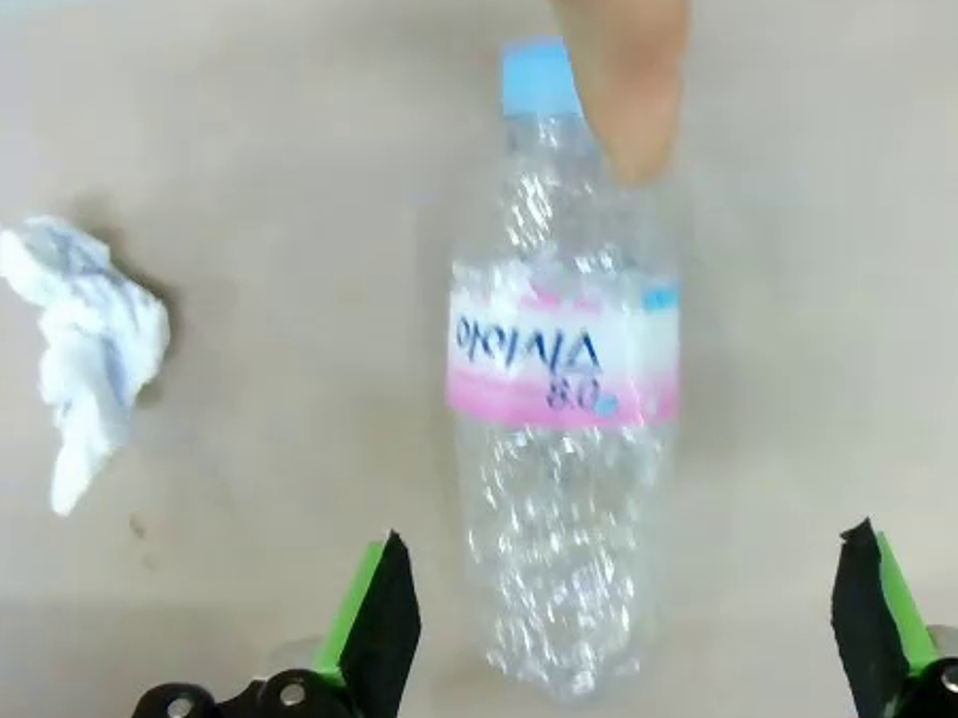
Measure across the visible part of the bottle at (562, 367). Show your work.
Actual size ≈ 5.5 cm
Endpoints: (446, 363), (677, 372)
Size in pixels = √((677 - 446)² + (372 - 363)²) = 231 px
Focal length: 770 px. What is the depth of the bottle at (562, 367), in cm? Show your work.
Depth = focal length × actual size / size in pixels = 770 × 5.5 / 231 = 18.3 cm
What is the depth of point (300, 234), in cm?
20.8
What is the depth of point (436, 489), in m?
0.228
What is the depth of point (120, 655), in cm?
23.5
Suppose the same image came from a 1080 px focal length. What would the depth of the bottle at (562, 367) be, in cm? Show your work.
Depth = focal length × actual size / size in pixels = 1080 × 5.5 / 231 = 25.7 cm
